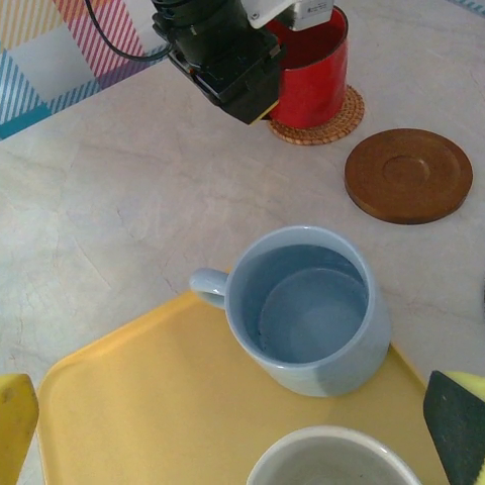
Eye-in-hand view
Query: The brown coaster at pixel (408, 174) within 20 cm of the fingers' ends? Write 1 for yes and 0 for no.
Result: 0
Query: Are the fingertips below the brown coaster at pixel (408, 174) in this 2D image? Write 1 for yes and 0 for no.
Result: 1
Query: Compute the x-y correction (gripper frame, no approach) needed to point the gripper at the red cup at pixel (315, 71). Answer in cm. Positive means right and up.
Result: +7.7, +5.5
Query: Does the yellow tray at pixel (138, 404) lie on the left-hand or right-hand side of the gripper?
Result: left
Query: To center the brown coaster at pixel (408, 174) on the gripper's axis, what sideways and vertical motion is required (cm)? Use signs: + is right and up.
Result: +16.8, -3.2
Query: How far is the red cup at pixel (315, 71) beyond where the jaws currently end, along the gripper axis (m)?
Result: 0.312
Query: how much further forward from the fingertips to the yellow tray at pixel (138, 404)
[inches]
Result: 6.1
